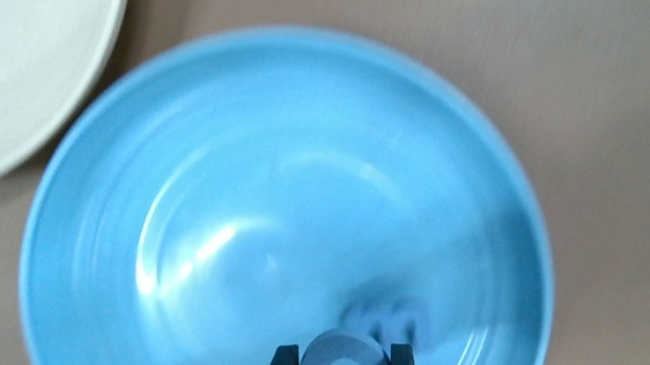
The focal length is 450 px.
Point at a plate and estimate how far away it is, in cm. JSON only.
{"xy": [275, 186], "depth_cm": 18.2}
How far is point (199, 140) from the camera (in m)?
0.18
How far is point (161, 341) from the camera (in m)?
0.19
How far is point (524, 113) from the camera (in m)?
0.18
